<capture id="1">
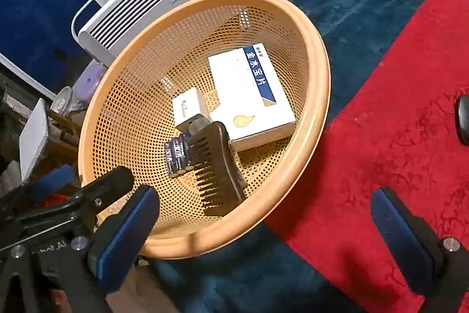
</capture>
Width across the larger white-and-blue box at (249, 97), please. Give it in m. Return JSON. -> {"value_m": 0.063}
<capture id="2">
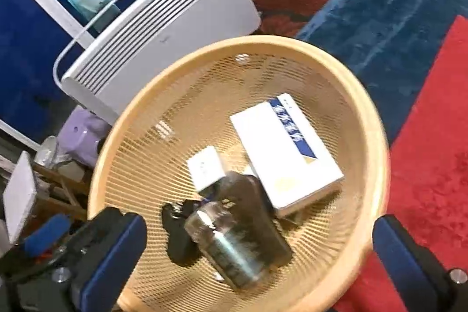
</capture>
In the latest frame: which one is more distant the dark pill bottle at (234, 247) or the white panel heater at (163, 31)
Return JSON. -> {"value": "white panel heater"}
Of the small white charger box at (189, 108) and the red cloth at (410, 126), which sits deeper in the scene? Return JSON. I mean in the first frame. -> {"value": "small white charger box"}
